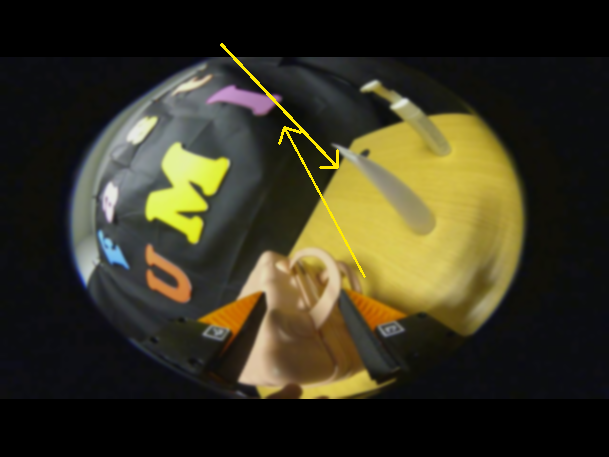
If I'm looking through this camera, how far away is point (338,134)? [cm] 48.5 cm
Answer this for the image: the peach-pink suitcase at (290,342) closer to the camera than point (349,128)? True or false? True
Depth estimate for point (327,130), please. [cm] 47.0 cm
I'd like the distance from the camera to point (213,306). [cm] 52.7 cm
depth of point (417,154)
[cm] 22.4 cm
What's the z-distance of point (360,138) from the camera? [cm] 46.8 cm
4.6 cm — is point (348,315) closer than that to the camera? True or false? False
